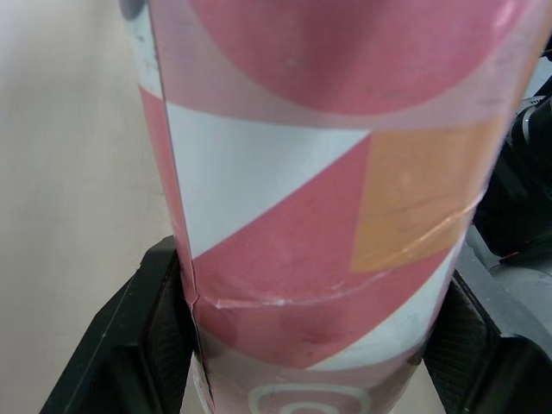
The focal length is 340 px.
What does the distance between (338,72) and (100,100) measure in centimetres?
15.8

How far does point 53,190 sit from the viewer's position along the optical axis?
0.14 meters

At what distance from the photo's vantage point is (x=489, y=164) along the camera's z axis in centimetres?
5.8

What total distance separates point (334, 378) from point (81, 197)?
12.9 cm

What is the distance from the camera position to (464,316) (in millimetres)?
62

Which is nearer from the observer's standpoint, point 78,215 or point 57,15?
point 78,215

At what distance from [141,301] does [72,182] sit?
0.11 metres

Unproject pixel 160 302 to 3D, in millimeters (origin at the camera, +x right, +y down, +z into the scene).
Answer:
(-21, 18, 63)

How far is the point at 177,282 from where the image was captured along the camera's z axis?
0.232 feet

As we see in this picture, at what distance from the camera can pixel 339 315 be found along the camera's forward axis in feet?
0.18

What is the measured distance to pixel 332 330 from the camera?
58 mm

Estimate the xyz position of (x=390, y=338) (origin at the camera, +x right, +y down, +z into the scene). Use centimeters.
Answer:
(2.1, 2.4, 6.1)

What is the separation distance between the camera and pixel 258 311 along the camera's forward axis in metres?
0.06

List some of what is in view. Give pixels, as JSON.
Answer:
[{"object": "tube", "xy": [319, 197]}]

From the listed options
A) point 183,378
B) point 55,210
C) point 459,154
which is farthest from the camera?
point 55,210

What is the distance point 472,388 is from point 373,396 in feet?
0.06

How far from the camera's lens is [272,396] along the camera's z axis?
68 millimetres

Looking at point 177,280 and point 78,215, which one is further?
point 78,215
